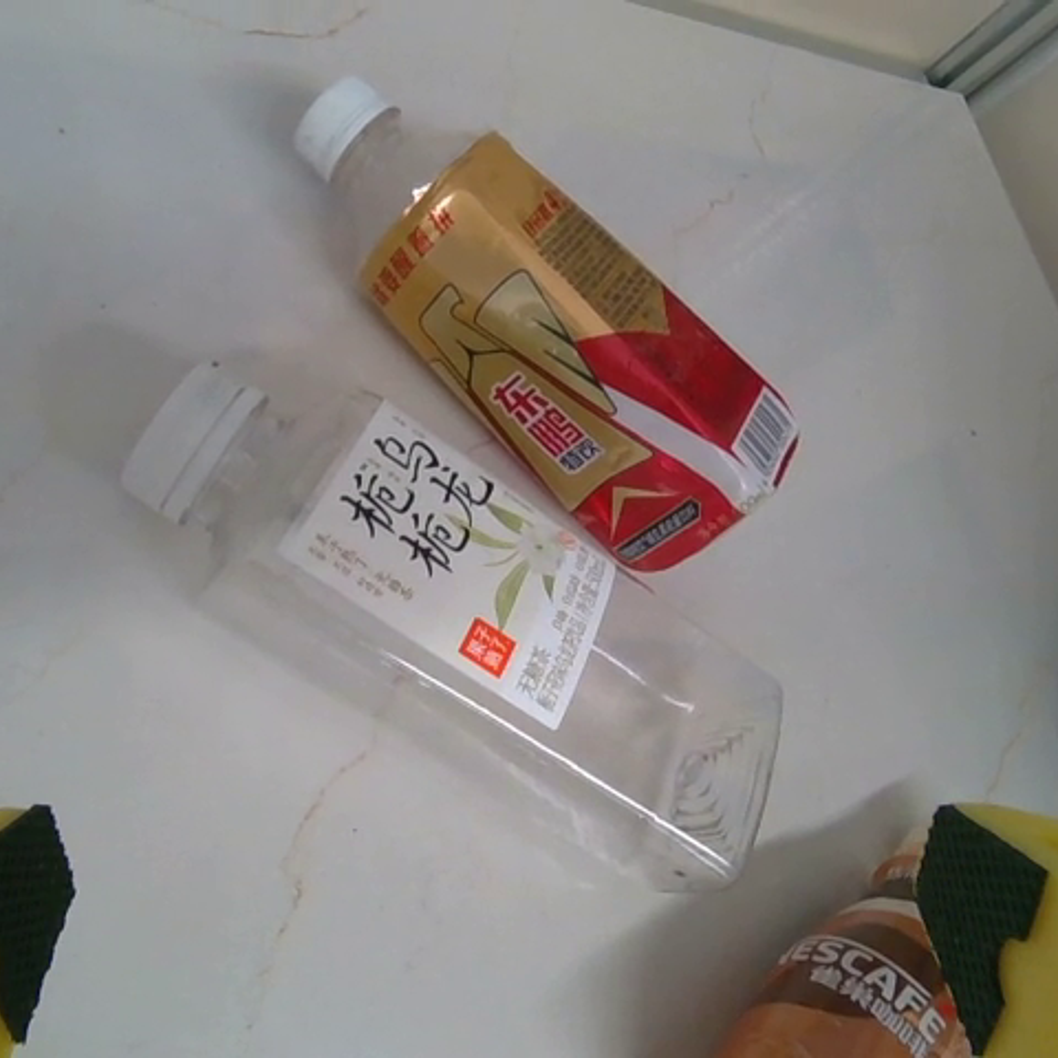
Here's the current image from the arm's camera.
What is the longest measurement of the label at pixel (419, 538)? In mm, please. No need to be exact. 80
